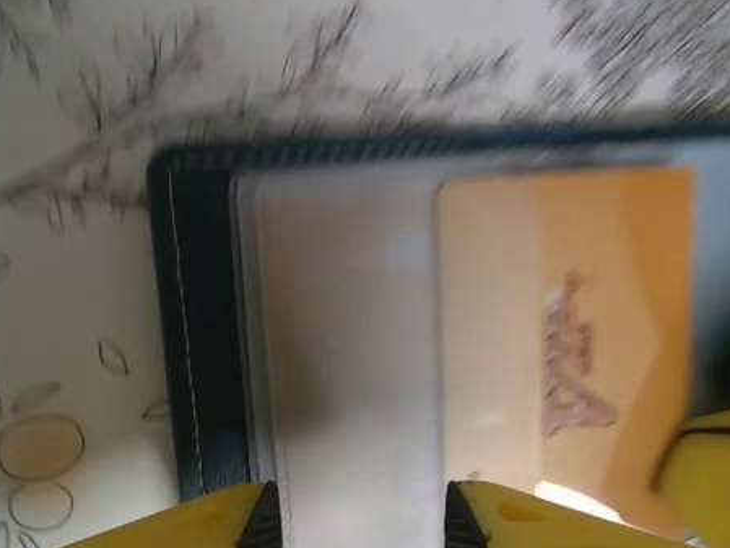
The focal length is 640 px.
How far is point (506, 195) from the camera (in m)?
0.125
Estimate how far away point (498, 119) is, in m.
0.124
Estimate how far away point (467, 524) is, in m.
0.077
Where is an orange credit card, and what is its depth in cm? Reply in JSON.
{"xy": [566, 343], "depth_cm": 13.2}
